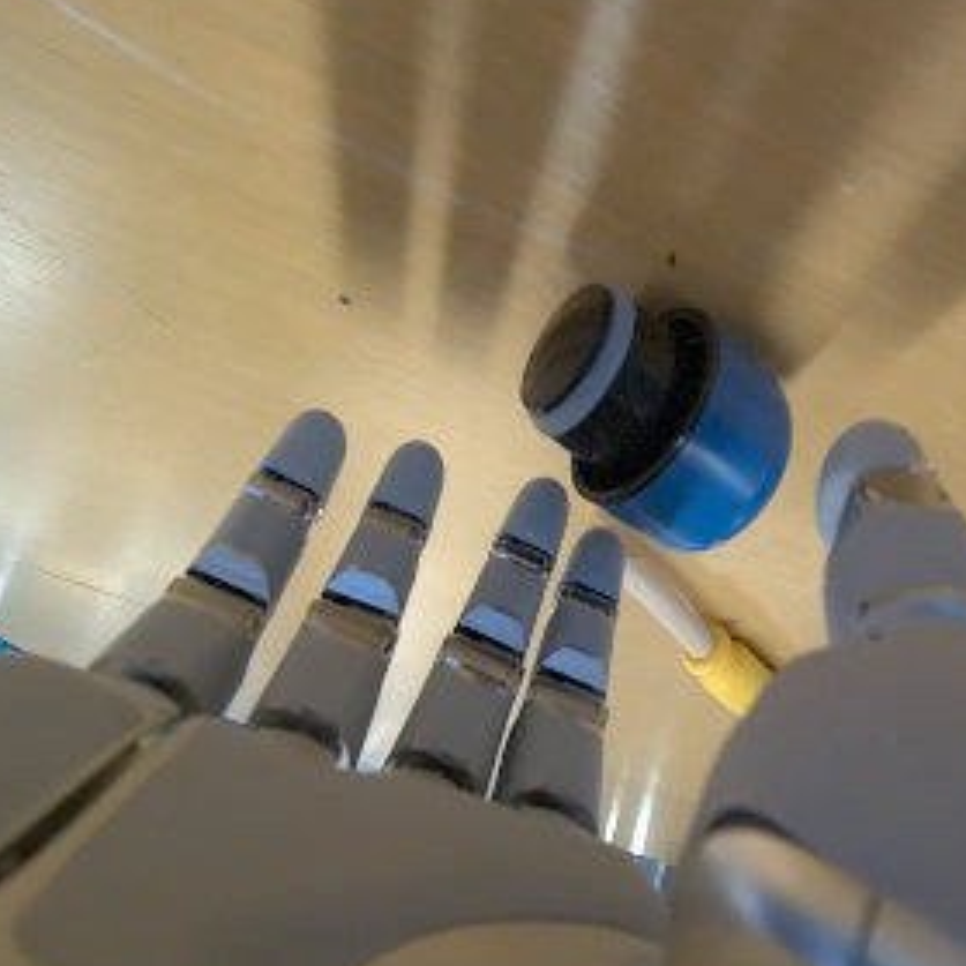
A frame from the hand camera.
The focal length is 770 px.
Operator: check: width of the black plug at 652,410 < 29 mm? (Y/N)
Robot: N.
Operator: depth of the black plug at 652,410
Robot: 5.7 in.
